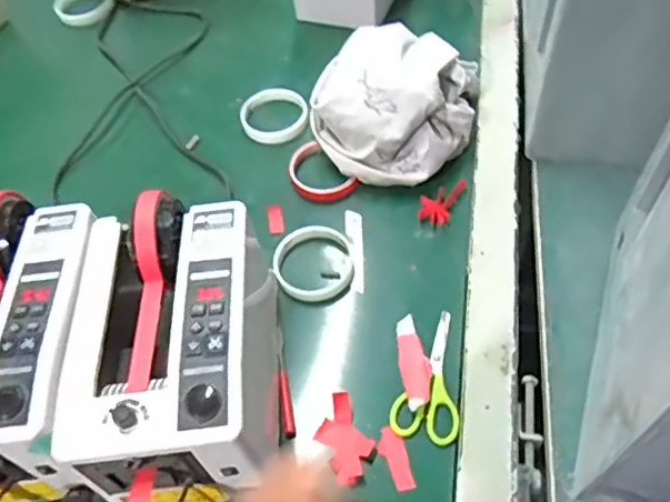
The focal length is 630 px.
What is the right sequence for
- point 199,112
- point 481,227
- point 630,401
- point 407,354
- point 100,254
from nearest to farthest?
point 630,401, point 100,254, point 407,354, point 481,227, point 199,112

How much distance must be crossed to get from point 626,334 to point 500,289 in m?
0.162

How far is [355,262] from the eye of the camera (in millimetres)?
665

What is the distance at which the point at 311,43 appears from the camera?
2.881ft

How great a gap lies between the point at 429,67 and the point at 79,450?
0.508 metres

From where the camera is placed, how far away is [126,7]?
970 mm

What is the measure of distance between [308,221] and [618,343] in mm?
354

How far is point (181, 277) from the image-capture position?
50.5 centimetres

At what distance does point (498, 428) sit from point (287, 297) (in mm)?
246

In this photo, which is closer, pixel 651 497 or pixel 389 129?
pixel 651 497

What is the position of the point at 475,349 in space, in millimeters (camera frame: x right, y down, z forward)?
(132, 93, 591)

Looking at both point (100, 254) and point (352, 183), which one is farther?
point (352, 183)

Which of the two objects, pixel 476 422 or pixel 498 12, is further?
pixel 498 12

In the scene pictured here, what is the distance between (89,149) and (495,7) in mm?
588

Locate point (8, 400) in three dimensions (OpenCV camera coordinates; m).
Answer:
(-0.233, 0.106, 0.458)

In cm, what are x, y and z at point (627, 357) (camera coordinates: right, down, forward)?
(21.4, 7.8, 45.4)

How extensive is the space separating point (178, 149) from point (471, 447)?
0.493m

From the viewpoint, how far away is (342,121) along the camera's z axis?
0.689 meters

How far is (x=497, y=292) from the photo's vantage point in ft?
2.040

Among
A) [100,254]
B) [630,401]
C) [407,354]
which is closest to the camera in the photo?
[630,401]

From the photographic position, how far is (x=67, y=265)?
0.518 metres

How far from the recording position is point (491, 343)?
59.1 cm

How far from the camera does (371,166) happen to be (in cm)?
69.7
